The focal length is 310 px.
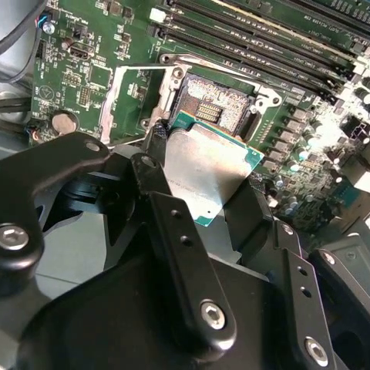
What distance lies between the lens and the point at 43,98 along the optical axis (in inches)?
9.88

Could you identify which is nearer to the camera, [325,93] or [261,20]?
[261,20]

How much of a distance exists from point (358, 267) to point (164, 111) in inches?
8.01

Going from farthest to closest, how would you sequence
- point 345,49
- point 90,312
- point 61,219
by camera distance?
1. point 345,49
2. point 61,219
3. point 90,312

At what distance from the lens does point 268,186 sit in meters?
0.294

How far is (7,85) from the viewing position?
0.857 ft

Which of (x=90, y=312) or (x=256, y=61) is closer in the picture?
(x=90, y=312)

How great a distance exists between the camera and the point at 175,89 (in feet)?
0.793

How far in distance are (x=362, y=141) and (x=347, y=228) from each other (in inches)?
3.33

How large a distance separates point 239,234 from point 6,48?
17.4 cm

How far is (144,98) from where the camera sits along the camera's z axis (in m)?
0.250

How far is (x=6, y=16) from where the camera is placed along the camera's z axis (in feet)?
0.743

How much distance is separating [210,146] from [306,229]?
237 mm

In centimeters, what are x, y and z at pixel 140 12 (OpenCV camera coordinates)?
(-3.1, -12.2, 21.3)

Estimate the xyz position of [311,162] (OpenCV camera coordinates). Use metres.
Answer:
(0.118, -0.021, 0.284)

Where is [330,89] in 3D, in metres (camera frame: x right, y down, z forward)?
(0.113, -0.074, 0.237)

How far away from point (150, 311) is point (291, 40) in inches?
8.67

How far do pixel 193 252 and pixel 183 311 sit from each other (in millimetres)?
18

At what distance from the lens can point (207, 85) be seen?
0.788 feet

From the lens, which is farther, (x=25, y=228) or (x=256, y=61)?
(x=256, y=61)

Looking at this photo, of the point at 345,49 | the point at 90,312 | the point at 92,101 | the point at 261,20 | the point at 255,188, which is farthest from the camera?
the point at 92,101

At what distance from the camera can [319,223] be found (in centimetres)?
32.2

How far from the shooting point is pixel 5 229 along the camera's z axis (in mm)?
64
